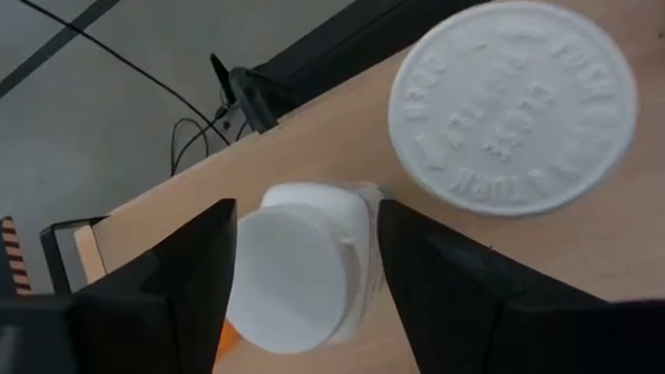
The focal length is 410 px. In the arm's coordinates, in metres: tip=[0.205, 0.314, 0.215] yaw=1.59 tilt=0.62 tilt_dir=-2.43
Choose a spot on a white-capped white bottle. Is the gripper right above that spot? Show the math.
White-capped white bottle: at (294, 280)
Spot straight below the gripper: (315, 222)
Gap right in the image ~ -0.004 m
Gap up in the image ~ -0.015 m
Image right, in the arm's axes = (cos(yaw), sin(yaw)) = (cos(1.59), sin(1.59)) = (-0.019, 1.000)
Image up, in the arm's axes = (-sin(yaw), cos(yaw)) = (-1.000, -0.019)
Move = gap right * image right + gap up * image up = -0.004 * (-0.019, 1.000) + (-0.015) * (-1.000, -0.019) = (0.015, -0.004) m
New position = tip + move = (0.205, 0.314) + (0.015, -0.004) = (0.220, 0.310) m
Length of the move = sqrt(0.015**2 + (-0.004)**2) = 0.016 m
Lined up (within 0.02 m)? 0.016 < 0.02, so yes
